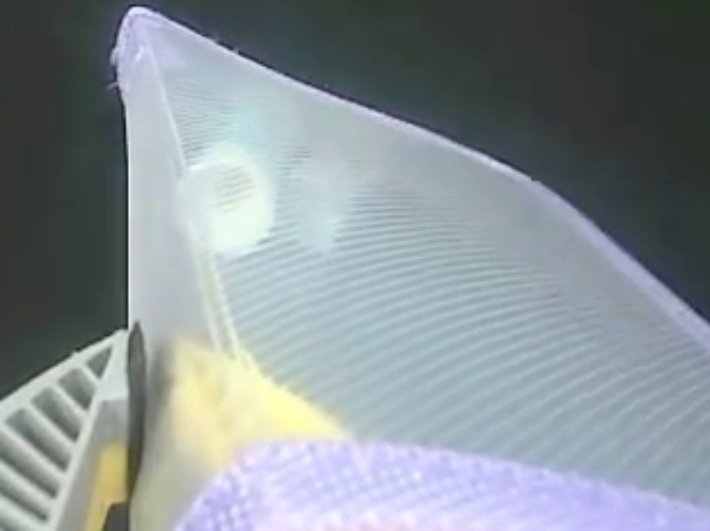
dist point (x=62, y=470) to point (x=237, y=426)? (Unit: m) approx. 0.018 metres
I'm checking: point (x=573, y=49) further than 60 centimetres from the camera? no
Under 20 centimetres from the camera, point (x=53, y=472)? yes
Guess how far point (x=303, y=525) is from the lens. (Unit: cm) approx. 8.3 centimetres
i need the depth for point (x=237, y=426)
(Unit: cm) approx. 10.5 centimetres
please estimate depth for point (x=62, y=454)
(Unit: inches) approx. 4.1 inches
